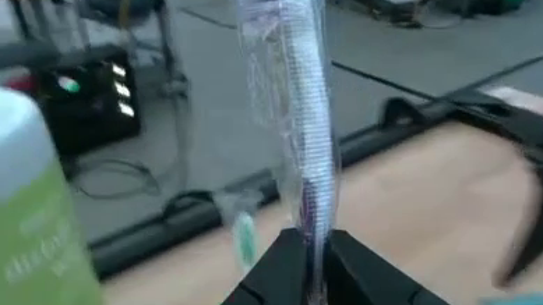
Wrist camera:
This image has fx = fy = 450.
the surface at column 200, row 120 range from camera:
2.72m
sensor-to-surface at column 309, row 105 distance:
0.11m
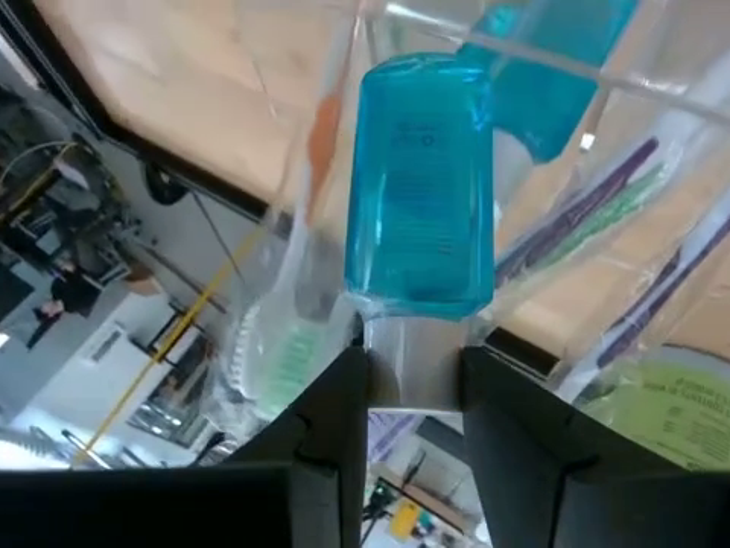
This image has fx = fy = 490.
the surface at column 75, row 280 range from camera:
4.60m
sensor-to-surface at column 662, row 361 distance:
0.30m
